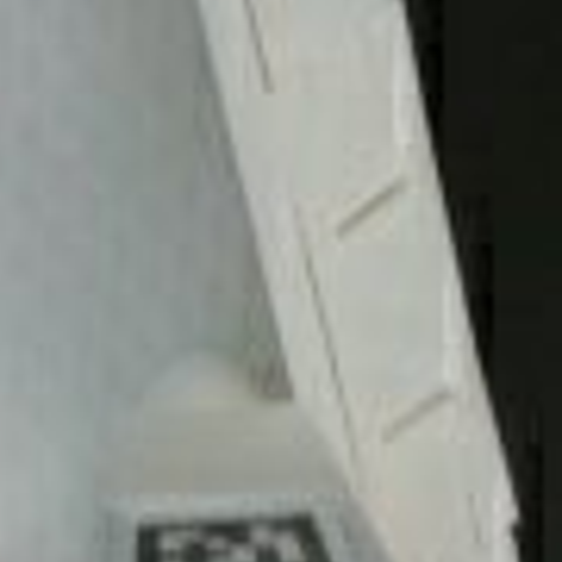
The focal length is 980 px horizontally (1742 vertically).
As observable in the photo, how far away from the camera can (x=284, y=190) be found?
15.4 centimetres

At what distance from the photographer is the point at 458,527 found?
16.0cm

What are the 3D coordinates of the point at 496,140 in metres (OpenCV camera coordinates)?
(0.039, -0.014, 0.185)

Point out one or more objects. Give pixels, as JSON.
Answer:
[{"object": "tag", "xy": [234, 558]}]

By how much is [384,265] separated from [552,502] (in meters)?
0.056

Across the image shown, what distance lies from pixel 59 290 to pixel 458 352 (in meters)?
0.071

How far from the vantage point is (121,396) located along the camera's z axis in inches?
7.07

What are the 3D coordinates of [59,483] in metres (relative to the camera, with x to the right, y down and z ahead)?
(-0.041, 0.021, 0.180)

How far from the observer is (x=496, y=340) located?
187 mm

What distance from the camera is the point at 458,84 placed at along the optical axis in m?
0.183

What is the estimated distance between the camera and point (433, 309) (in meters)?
0.157

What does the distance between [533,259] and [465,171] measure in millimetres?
16

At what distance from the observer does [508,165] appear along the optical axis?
0.607 feet

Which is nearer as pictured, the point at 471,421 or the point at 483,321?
the point at 471,421

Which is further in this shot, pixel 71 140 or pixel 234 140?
pixel 71 140

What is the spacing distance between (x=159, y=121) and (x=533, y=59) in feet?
0.223

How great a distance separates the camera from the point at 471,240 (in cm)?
18.5
